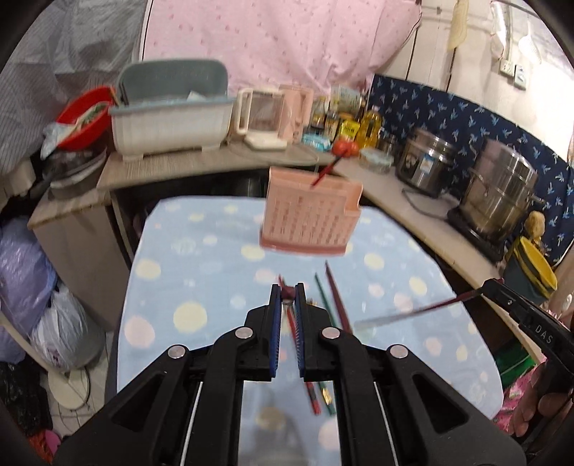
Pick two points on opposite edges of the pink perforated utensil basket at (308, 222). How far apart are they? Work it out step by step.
Actual span ~ 17.9 cm
Edges: (265, 207), (358, 220)
Apparent span = sqrt((358 - 265)**2 + (220 - 207)**2) = 94 px
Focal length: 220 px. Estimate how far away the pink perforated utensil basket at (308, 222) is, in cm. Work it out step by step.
Depth = focal length * actual span / apparent span = 220 * 17.9 / 94 = 41.9 cm
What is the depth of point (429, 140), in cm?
70.6
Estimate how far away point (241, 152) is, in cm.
68.1
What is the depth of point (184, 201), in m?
0.515
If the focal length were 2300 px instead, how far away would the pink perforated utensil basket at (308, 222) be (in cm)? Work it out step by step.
Depth = focal length * actual span / apparent span = 2300 * 17.9 / 94 = 438.0 cm
